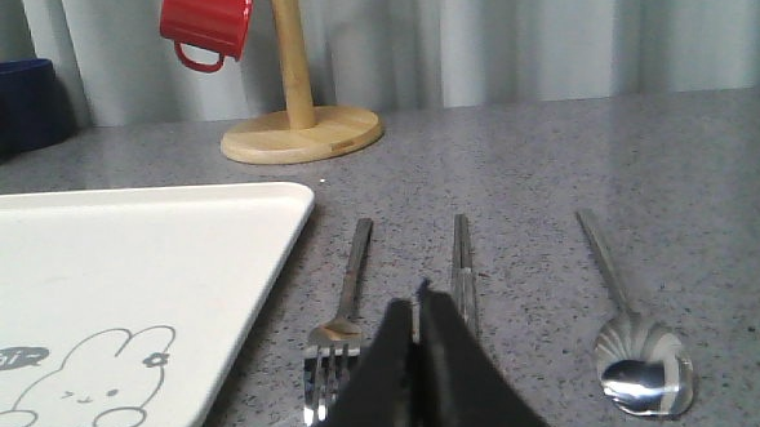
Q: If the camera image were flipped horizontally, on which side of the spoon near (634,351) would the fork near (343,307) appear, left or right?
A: Right
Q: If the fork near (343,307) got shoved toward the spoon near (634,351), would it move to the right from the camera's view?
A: Yes
